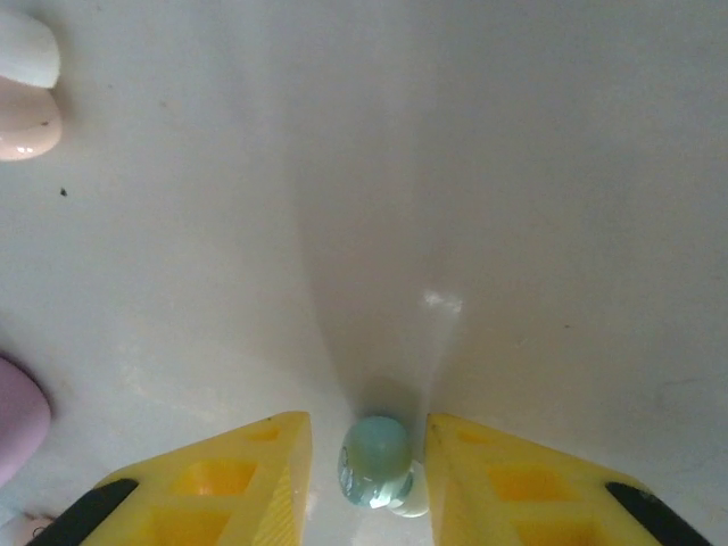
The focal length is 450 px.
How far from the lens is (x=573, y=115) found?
59 mm

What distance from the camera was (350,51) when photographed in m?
0.062

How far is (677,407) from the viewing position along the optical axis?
7.9 centimetres

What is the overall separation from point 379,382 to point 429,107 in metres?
0.056

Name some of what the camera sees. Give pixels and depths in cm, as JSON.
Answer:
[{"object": "table", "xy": [523, 217], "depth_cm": 6.8}, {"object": "blue earbud", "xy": [375, 458], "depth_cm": 8.7}]

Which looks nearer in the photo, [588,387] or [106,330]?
[588,387]

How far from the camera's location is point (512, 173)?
0.065 meters

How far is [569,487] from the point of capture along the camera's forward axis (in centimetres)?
6.3

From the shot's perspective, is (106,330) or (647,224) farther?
(106,330)

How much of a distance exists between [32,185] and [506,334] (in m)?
0.096

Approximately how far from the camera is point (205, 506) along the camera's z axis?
0.058 m

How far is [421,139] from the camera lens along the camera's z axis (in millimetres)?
66

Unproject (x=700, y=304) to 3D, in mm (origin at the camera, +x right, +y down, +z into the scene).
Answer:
(52, 5, 68)

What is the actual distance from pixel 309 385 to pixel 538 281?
0.053 metres

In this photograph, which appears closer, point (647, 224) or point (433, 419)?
point (647, 224)

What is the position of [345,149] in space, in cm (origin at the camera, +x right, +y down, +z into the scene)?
(-0.3, -1.9, 6.9)

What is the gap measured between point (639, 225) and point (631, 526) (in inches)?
1.57

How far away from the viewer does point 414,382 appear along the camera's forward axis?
0.298 ft
